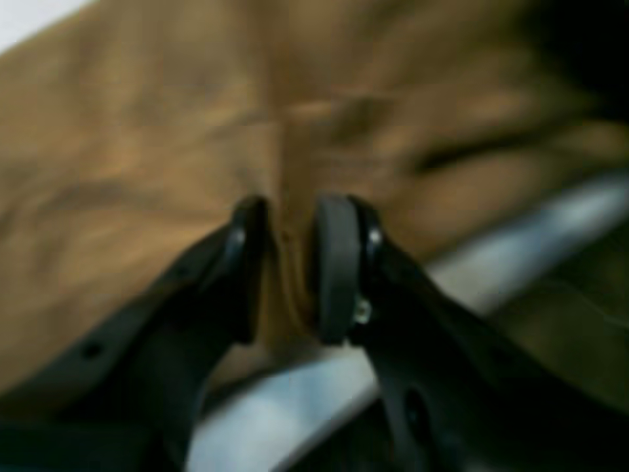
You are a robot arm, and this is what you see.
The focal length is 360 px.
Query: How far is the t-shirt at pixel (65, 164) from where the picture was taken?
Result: 12.2 centimeters
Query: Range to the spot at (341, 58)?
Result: 11.8 centimeters
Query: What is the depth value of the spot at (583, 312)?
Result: 12.6 centimeters
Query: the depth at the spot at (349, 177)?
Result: 11.9 centimeters
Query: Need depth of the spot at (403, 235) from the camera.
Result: 11.8 centimeters
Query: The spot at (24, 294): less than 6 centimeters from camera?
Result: No
